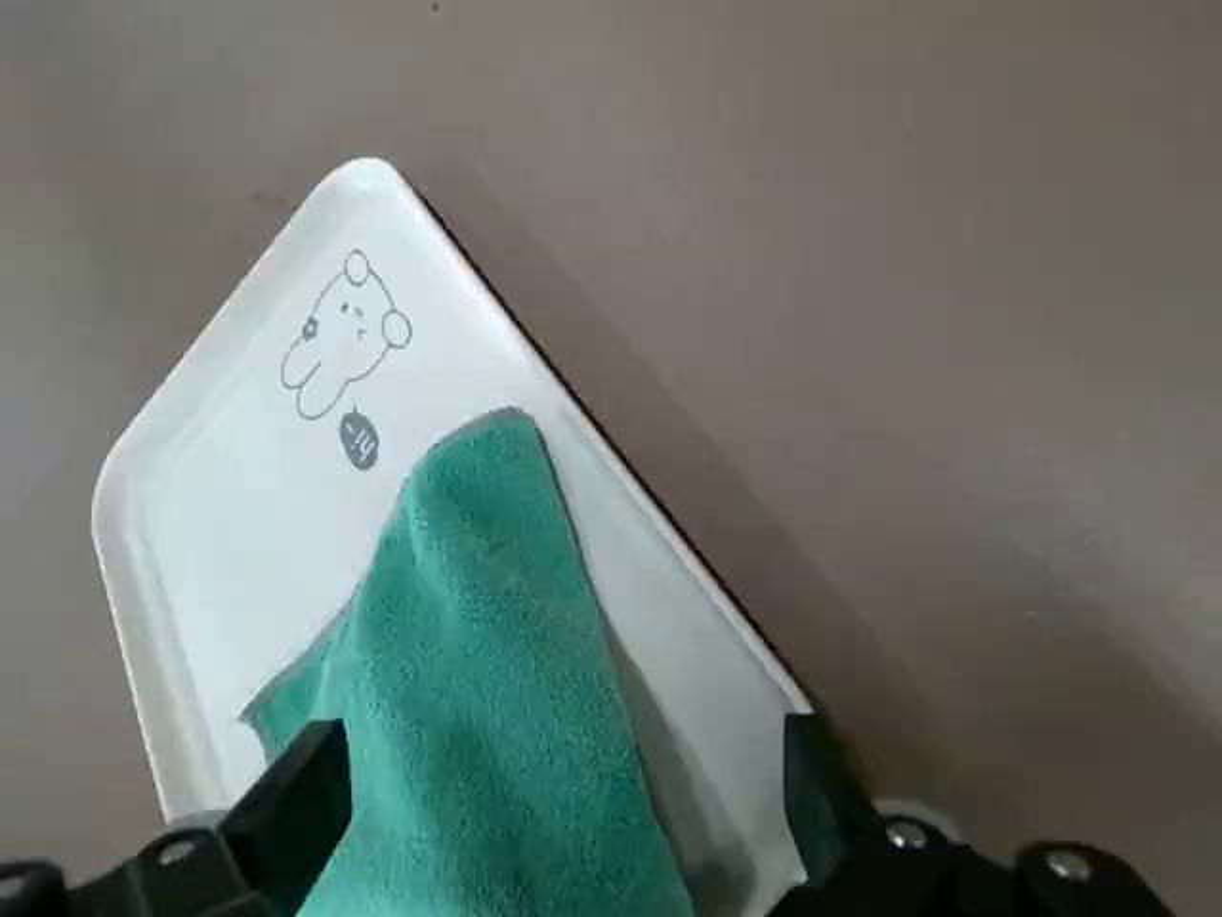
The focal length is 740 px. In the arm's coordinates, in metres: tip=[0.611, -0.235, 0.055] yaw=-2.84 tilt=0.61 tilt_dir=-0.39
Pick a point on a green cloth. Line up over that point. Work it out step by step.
Green cloth: at (464, 669)
Spot straight below the gripper: (668, 706)
Offset right in the picture ≈ -0.042 m
Offset up in the picture ≈ 0.010 m
Picture right, in the arm's axes = (cos(yaw), sin(yaw)) = (cos(-2.84), sin(-2.84)) = (-0.955, -0.297)
Picture up, in the arm's axes = (-sin(yaw), cos(yaw)) = (0.297, -0.955)
Move = offset right × picture right + offset up × picture up = -0.042 × (-0.955, -0.297) + 0.010 × (0.297, -0.955) = (0.043, 0.003) m
Target = tip + move = (0.611, -0.235) + (0.043, 0.003) = (0.654, -0.232) m
Length of the move = √(0.043² + 0.003²) = 0.043 m
Lined up already (within 0.02 m)? 0.043 ≥ 0.02, so no
